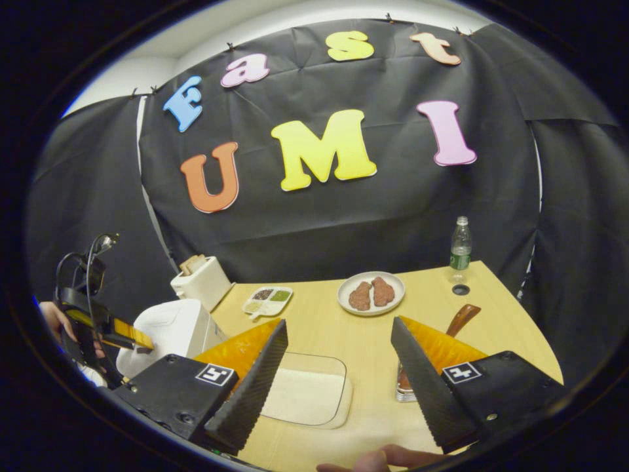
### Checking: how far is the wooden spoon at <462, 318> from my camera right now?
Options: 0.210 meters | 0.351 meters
0.210 meters

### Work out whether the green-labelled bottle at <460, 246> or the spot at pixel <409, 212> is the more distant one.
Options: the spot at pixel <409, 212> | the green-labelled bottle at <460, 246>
the spot at pixel <409, 212>

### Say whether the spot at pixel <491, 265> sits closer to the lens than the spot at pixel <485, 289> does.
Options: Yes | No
No

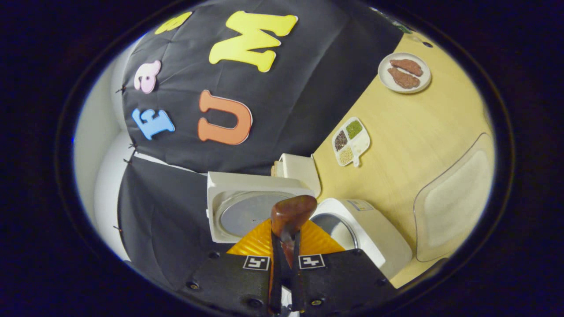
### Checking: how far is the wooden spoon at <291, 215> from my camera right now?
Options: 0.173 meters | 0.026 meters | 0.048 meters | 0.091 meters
0.091 meters

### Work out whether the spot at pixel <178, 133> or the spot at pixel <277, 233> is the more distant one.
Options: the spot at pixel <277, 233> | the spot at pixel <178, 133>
the spot at pixel <178, 133>

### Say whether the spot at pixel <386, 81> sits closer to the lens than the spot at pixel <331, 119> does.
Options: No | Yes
Yes

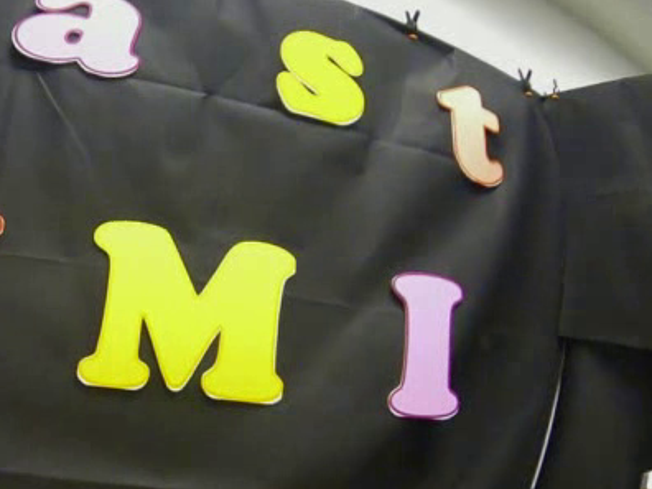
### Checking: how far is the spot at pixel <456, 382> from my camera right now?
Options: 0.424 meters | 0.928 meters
0.928 meters

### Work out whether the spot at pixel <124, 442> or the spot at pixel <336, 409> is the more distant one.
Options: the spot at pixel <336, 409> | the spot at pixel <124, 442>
the spot at pixel <336, 409>

